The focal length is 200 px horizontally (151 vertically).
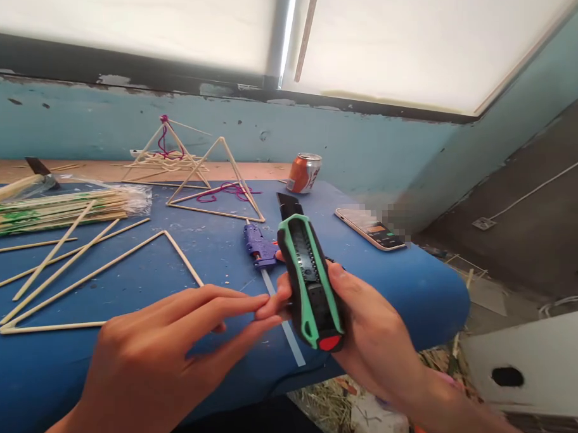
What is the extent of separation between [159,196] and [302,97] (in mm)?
554

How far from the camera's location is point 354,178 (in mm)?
997

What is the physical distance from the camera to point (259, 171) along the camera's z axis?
23.85 inches

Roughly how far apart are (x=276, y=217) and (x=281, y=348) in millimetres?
265

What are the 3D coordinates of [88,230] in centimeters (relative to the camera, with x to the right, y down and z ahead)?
(-30.5, 2.8, 28.4)

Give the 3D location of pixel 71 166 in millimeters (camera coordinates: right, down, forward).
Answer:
(-536, -164, 460)

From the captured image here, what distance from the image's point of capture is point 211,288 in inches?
5.79

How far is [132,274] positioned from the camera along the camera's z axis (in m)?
0.24

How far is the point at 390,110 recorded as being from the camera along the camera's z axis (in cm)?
74.0

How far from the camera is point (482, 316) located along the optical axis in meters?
1.22

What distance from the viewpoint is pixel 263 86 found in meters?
0.55

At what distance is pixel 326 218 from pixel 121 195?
1.265 ft

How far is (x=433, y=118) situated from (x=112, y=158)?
114.3 cm

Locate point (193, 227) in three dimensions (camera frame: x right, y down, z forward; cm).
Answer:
(-16.4, 2.4, 33.4)

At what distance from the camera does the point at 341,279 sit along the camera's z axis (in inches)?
6.33

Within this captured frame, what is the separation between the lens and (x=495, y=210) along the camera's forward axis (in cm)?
145.0

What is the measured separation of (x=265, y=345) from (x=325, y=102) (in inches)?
31.44

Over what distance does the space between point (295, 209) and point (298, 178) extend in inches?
11.99
